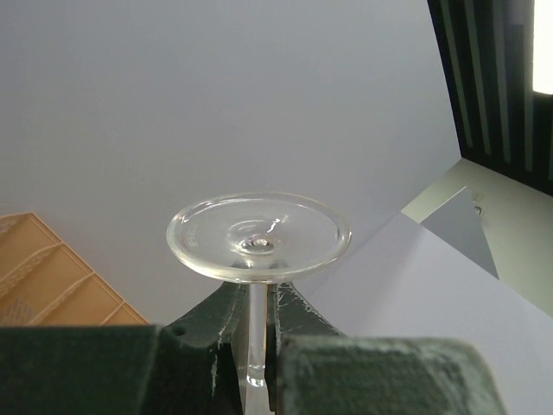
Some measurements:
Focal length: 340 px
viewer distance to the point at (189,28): 0.604 m
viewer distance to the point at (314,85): 0.769 m
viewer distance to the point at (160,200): 0.737 m
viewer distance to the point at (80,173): 0.639 m
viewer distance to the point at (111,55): 0.573 m
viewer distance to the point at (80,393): 0.030 m
